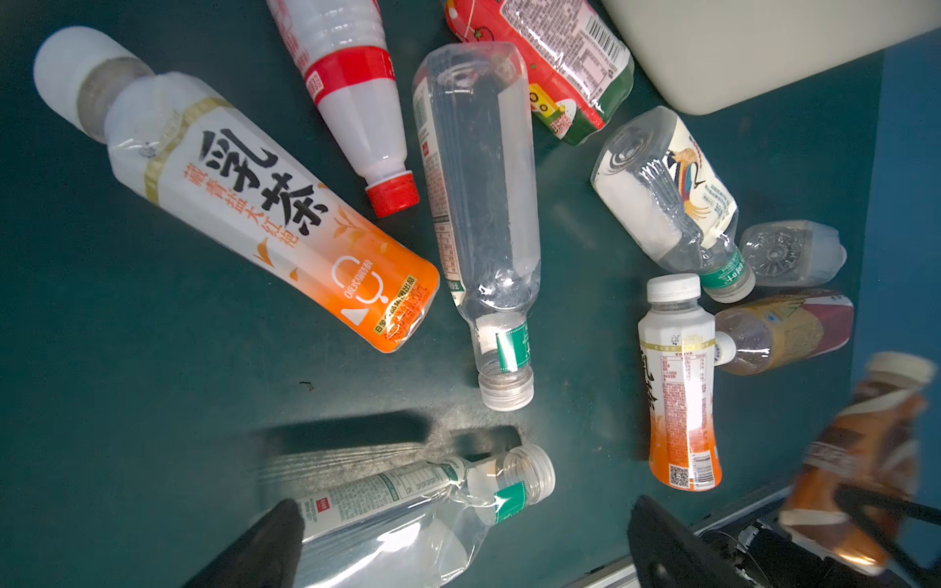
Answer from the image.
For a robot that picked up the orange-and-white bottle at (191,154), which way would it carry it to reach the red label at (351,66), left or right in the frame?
right
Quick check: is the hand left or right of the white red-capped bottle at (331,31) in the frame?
right
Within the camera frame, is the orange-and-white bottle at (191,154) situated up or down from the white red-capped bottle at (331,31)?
down
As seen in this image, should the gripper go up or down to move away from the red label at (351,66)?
down
